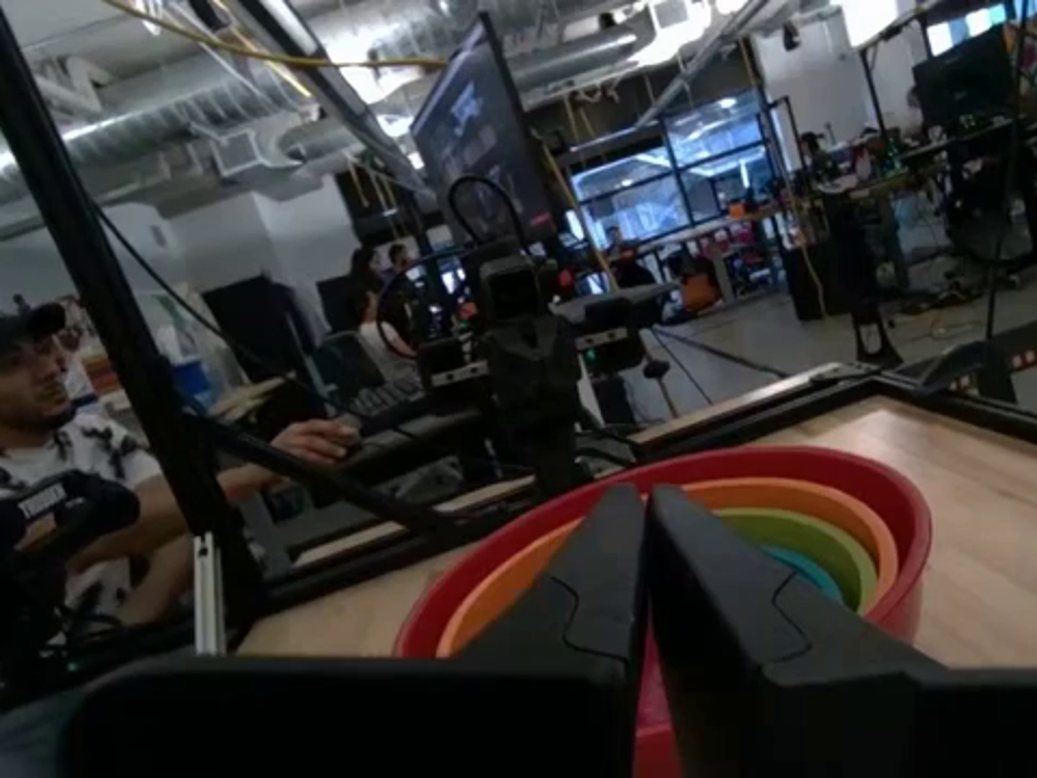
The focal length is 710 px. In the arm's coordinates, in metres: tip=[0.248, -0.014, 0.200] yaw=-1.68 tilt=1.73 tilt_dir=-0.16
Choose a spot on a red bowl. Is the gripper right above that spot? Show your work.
Red bowl: pixel (841, 472)
Spot straight below the gripper: below the image
Error right in the image ≈ 0.091 m
Error up in the image ≈ 0.217 m
Image right, in the arm's axes = (cos(yaw), sin(yaw)) = (cos(-1.68), sin(-1.68)) = (-0.109, -0.994)
Image up, in the arm's axes = (-sin(yaw), cos(yaw)) = (0.994, -0.109)
Move = error right * image right + error up * image up = 0.091 * (-0.109, -0.994) + 0.217 * (0.994, -0.109) = (0.206, -0.114) m
Goal = tip + move = (0.248, -0.014) + (0.206, -0.114) = (0.454, -0.128) m
Length of the move = sqrt(0.206^2 + (-0.114)^2) = 0.235 m
Lined up (within 0.02 m)? 0.235 >= 0.02, so no
